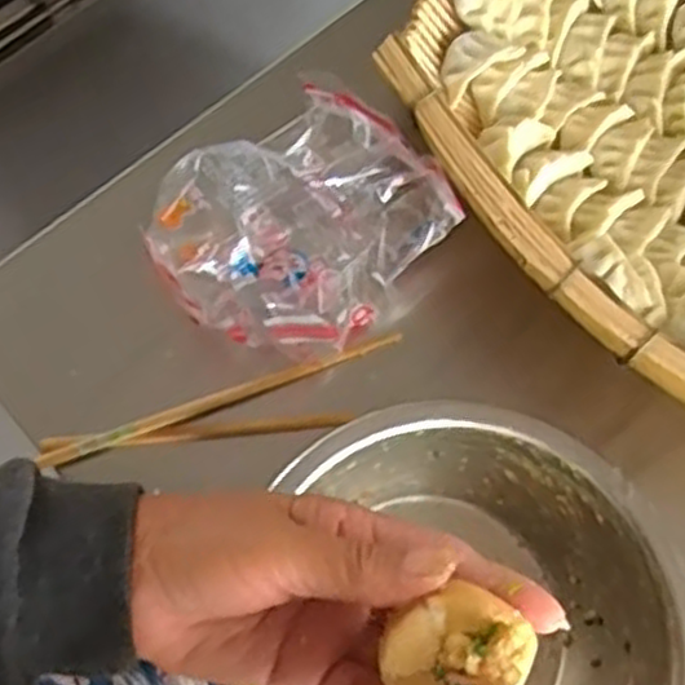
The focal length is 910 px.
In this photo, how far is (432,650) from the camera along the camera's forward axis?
304 mm

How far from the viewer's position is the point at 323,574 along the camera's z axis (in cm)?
31.9

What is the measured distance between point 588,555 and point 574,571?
0.020 metres

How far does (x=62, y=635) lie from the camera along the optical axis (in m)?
0.336

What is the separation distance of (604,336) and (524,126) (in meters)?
0.149

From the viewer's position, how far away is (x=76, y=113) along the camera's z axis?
1441mm

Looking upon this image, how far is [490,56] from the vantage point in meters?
0.558

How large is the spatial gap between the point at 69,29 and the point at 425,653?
1.223m

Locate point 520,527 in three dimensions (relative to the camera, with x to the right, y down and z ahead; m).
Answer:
(0.105, 0.110, 0.542)

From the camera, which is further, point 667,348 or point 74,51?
point 74,51

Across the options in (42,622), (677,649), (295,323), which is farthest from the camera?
(295,323)

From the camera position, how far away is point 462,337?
0.661 metres

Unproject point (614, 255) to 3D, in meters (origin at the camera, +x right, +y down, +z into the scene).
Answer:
(0.158, -0.051, 0.537)

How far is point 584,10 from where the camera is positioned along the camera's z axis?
1.978 ft

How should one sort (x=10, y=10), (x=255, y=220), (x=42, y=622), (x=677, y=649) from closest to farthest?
(x=42, y=622) < (x=677, y=649) < (x=255, y=220) < (x=10, y=10)

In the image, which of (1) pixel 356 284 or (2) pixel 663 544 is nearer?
(2) pixel 663 544

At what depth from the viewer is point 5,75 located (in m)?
1.297

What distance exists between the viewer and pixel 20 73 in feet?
4.295

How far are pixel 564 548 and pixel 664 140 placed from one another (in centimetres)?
27.3

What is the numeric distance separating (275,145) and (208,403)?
176 mm

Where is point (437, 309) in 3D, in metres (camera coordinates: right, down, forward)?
(0.069, -0.024, 0.665)

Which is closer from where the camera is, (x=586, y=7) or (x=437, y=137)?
(x=437, y=137)

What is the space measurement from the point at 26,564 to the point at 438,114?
1.103 feet
